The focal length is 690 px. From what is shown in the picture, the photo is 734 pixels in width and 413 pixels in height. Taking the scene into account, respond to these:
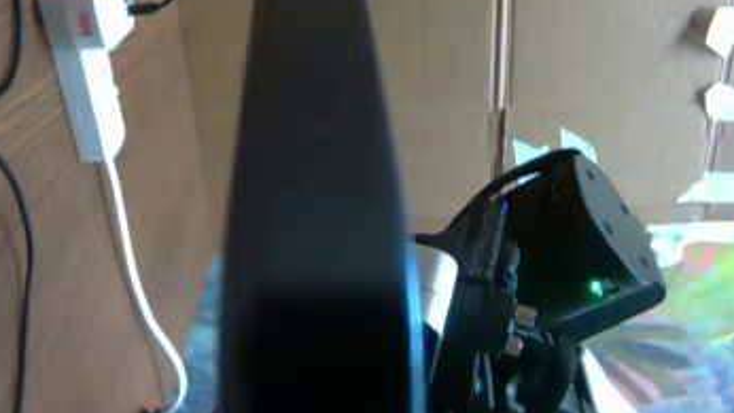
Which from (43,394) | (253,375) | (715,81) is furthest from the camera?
(715,81)

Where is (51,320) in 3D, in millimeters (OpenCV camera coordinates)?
(-239, 87, 512)

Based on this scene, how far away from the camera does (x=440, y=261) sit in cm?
18.9

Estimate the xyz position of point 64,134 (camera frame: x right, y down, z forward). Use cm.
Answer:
(-24.5, -5.8, 53.9)

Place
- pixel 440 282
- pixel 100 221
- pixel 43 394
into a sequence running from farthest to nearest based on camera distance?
pixel 100 221 → pixel 43 394 → pixel 440 282

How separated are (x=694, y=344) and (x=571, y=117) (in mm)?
496

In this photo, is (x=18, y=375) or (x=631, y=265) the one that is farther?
(x=18, y=375)

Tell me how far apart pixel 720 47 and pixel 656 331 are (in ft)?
1.62

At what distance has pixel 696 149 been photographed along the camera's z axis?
3.427 feet

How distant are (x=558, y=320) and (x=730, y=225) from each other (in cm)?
95.6

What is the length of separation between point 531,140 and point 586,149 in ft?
0.28

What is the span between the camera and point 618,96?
1.00 metres

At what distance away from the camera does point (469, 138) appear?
102.4 cm

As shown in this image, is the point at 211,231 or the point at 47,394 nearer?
the point at 47,394

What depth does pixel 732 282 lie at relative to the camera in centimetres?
116.6

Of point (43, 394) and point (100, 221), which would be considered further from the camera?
point (100, 221)

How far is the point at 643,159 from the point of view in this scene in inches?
41.32

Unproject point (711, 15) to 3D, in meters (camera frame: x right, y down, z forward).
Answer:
(0.463, -0.259, 0.946)

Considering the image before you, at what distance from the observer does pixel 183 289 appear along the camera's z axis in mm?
887

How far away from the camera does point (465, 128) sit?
1.02 metres

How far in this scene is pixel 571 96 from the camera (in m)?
1.00

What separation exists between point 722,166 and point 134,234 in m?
0.85

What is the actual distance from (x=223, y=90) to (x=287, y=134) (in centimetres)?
94.5
